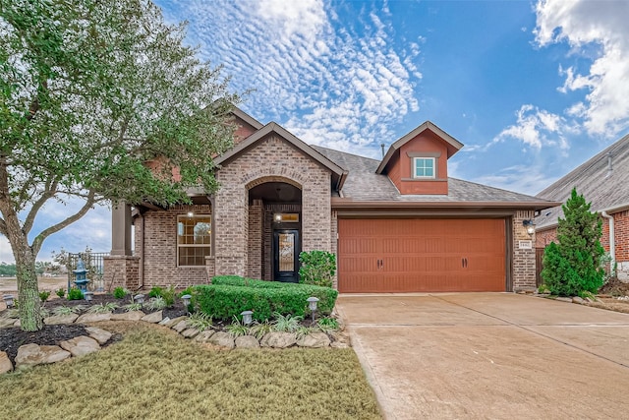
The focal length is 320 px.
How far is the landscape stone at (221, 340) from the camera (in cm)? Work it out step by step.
Edges: (208, 340), (234, 345)
Real size ≈ 38.8 cm
Size in pixels = √((234 − 208)² + (345 − 340)²) = 26 px
Depth = focal length × real size / size in pixels = 320 × 38.8 / 26 = 477.5 cm
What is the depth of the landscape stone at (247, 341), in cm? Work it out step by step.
Edges: (234, 342), (258, 342)
Real size ≈ 34.1 cm
Size in pixels = 258 − 234 = 24 px
Depth = focal length × real size / size in pixels = 320 × 34.1 / 24 = 454.7 cm
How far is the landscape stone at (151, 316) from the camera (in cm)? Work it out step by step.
Edges: (141, 320), (162, 312)
Real size ≈ 40.6 cm
Size in pixels = √((162 − 141)² + (320 − 312)²) = 22 px
Depth = focal length × real size / size in pixels = 320 × 40.6 / 22 = 590.5 cm
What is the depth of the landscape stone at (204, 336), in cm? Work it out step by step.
Edges: (198, 341), (211, 329)
Real size ≈ 27.4 cm
Size in pixels = √((211 − 198)² + (341 − 329)²) = 18 px
Depth = focal length × real size / size in pixels = 320 × 27.4 / 18 = 487.1 cm
